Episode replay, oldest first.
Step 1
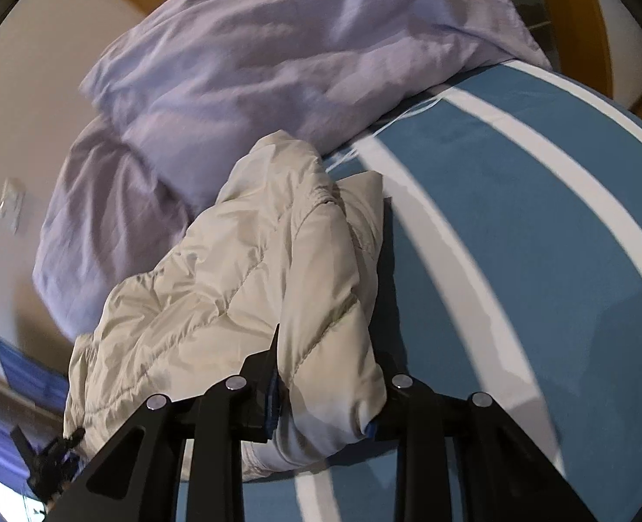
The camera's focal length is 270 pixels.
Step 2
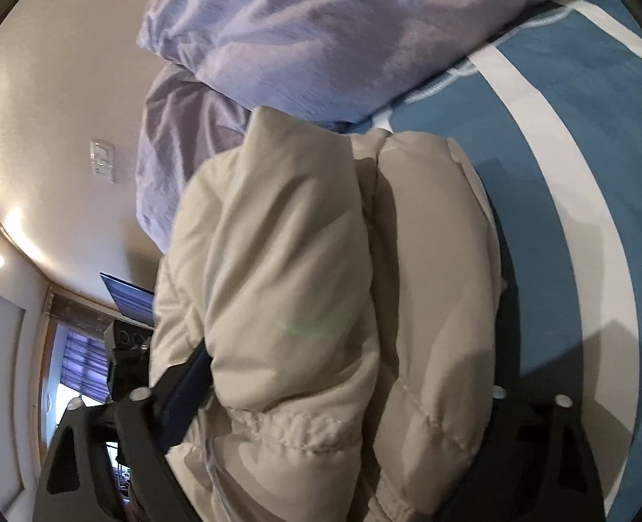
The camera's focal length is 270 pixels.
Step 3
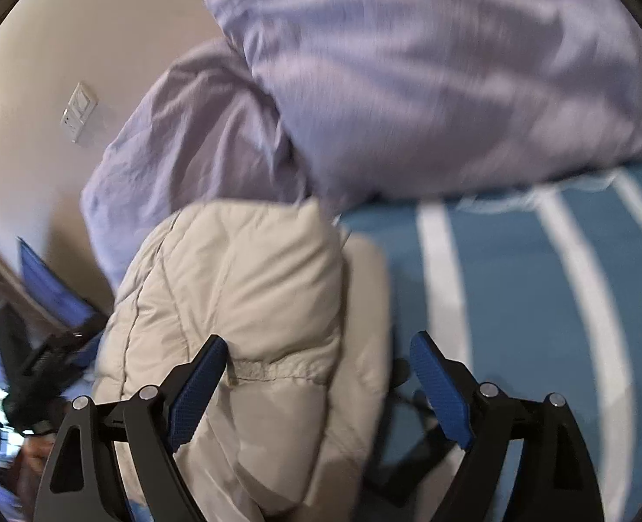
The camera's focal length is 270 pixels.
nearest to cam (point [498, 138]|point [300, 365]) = point [300, 365]
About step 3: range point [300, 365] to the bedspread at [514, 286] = 17.8 cm
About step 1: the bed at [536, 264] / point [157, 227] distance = 48.9 cm
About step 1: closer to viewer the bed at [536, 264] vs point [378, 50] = the bed at [536, 264]
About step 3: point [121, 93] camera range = 34.8 cm
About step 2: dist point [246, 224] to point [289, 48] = 23.2 cm
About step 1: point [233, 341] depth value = 13.7 cm
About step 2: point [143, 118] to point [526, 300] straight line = 56.9 cm
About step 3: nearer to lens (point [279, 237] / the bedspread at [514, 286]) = point [279, 237]
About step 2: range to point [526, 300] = 9.4 cm
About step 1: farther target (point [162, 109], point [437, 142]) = point [162, 109]
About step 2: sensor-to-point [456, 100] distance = 16.5 cm
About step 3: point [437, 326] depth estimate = 18.9 cm
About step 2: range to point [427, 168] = 8.4 cm
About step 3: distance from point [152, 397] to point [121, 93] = 59.8 cm
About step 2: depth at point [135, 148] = 52.1 cm
